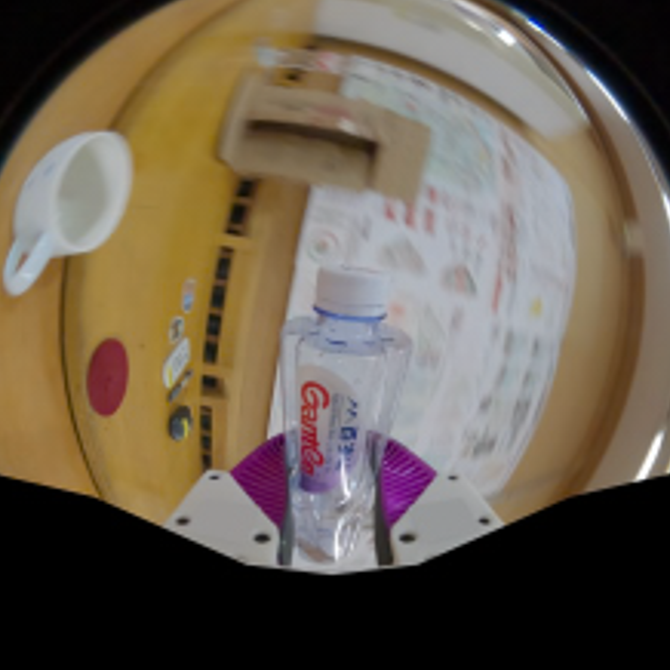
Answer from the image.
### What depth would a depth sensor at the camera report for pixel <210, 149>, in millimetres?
330 millimetres

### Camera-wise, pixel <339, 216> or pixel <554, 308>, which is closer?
Pixel <339, 216>

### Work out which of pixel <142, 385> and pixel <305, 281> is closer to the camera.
Pixel <142, 385>

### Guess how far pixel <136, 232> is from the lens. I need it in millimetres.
224 millimetres

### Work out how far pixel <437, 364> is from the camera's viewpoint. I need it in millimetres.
780 millimetres

